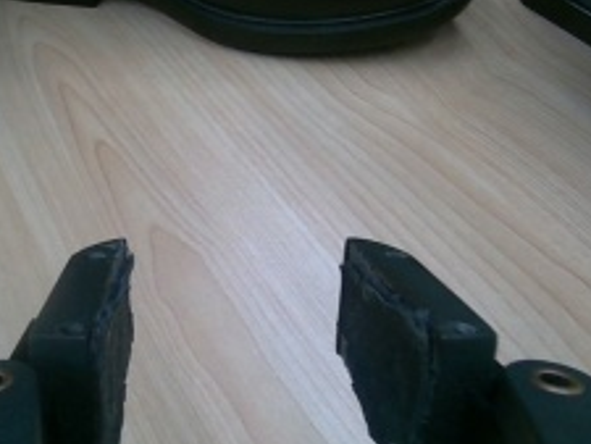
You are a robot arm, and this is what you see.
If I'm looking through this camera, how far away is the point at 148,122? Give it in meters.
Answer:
About 0.272 meters.
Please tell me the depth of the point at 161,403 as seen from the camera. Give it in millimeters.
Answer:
About 195 millimeters.
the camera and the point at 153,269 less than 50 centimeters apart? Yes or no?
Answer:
yes
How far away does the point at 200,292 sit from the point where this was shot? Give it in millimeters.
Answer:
The point at 200,292 sits about 221 millimeters away.
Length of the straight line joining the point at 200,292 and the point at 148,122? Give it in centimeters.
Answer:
approx 9.8 centimeters
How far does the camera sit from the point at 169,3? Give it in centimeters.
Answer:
I'd say 30.3 centimeters.
